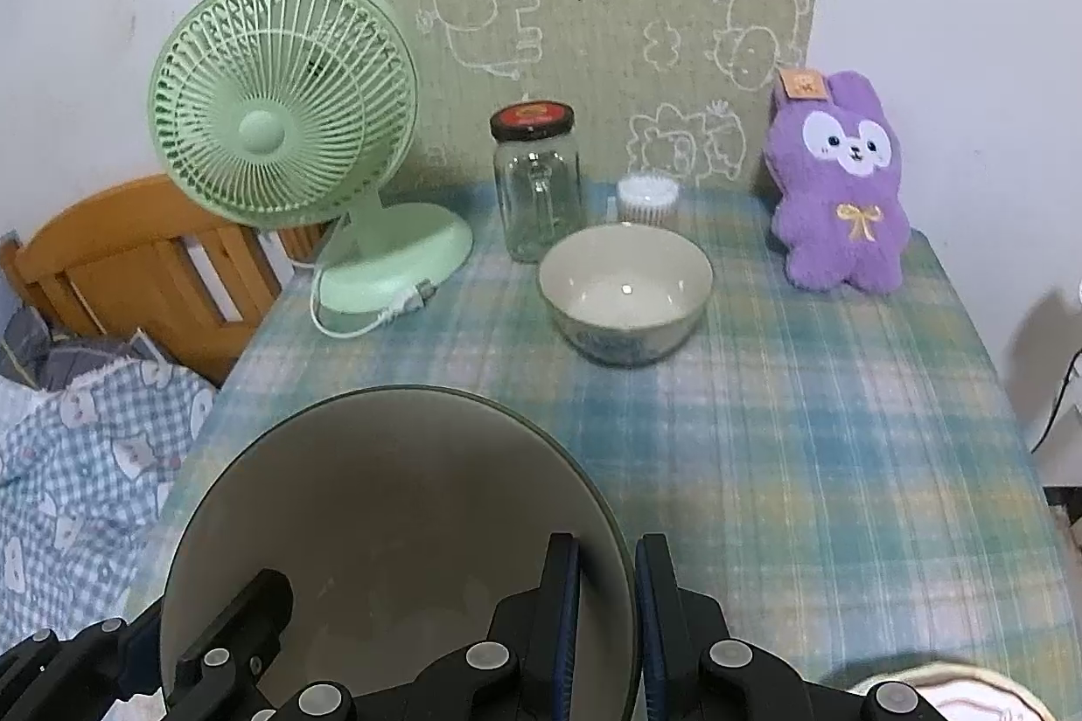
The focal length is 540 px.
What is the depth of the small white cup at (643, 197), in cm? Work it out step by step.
Physical size ≈ 5.3 cm
Edge pixels: (615, 194), (677, 202)
Size in the image = √((677 - 615)² + (202 - 194)²) = 63 px
Distance = focal length × physical size / size in the image = 540 × 5.3 / 63 = 45.4 cm
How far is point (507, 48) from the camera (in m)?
0.441
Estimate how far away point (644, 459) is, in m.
0.354
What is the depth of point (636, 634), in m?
0.097
